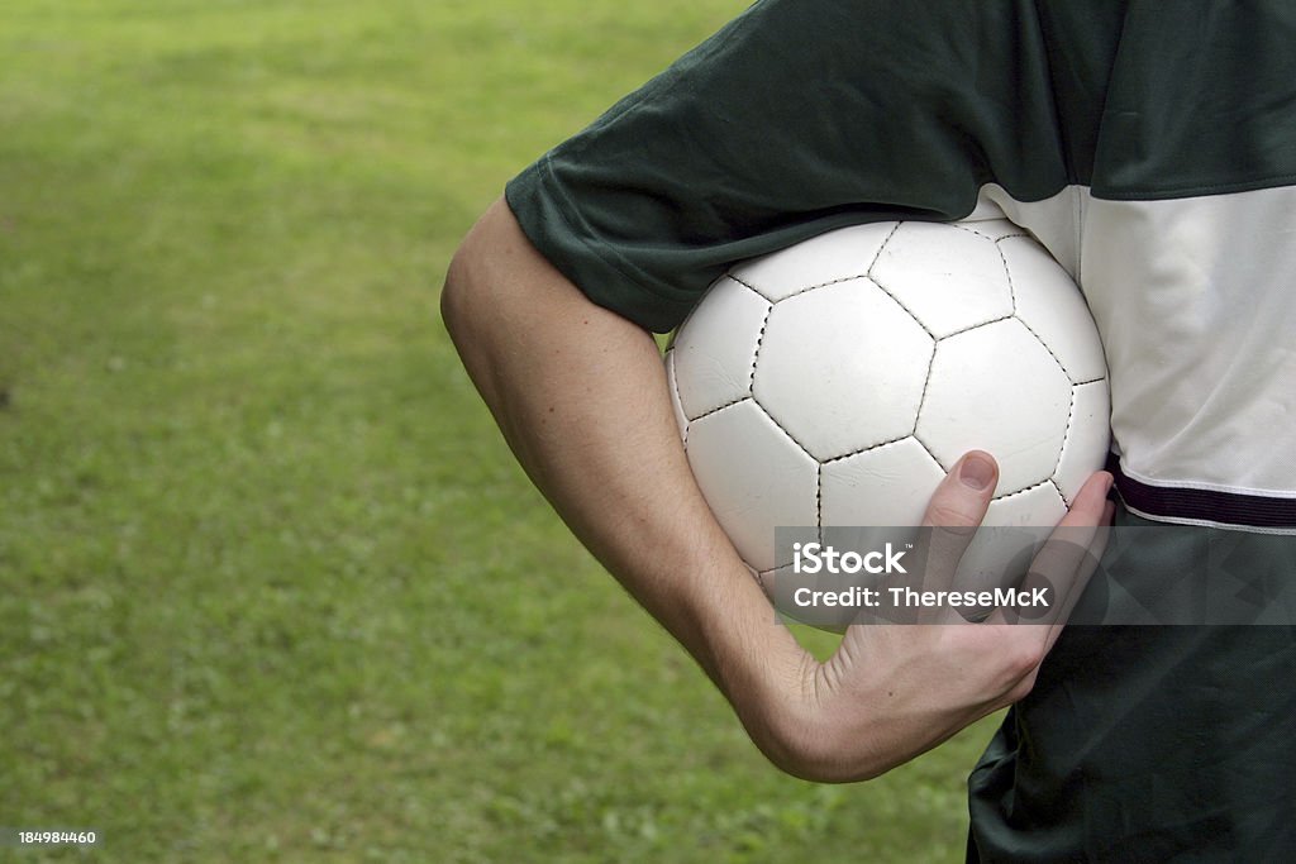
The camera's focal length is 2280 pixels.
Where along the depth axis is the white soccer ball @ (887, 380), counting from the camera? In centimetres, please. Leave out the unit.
112.6
